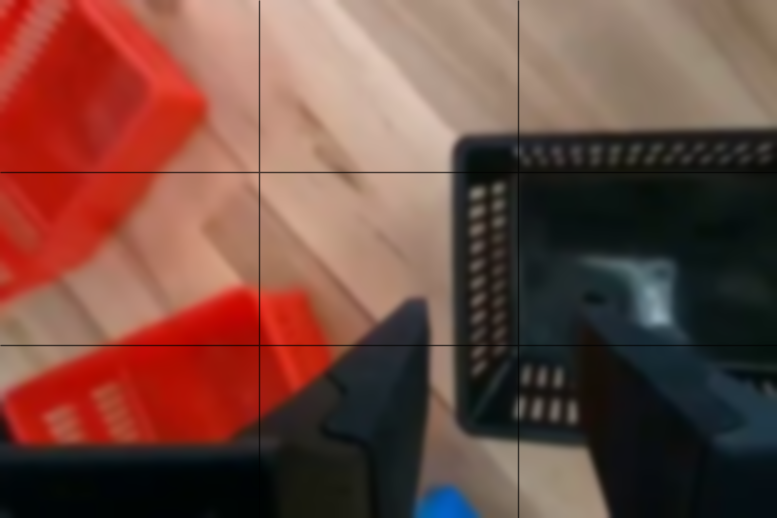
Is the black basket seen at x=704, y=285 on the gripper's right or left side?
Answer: right
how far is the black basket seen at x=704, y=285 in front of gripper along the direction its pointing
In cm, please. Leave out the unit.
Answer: 12.2
